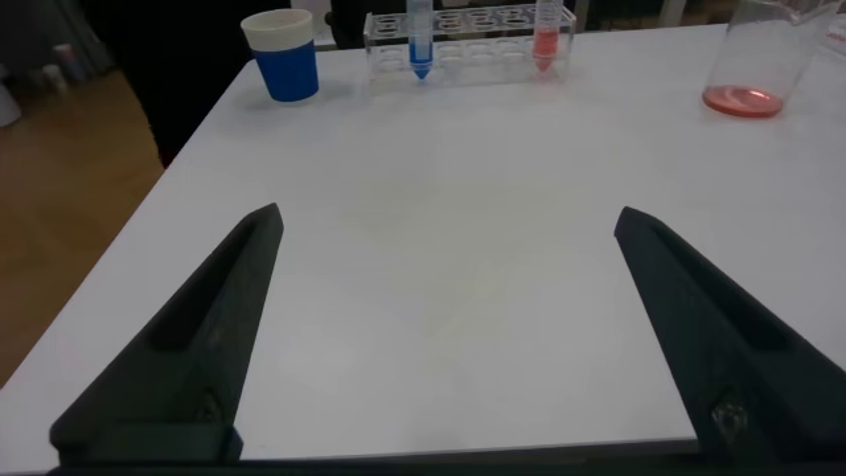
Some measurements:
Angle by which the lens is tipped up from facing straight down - 47°
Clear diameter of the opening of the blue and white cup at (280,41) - 6.3 centimetres
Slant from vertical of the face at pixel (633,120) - 90°
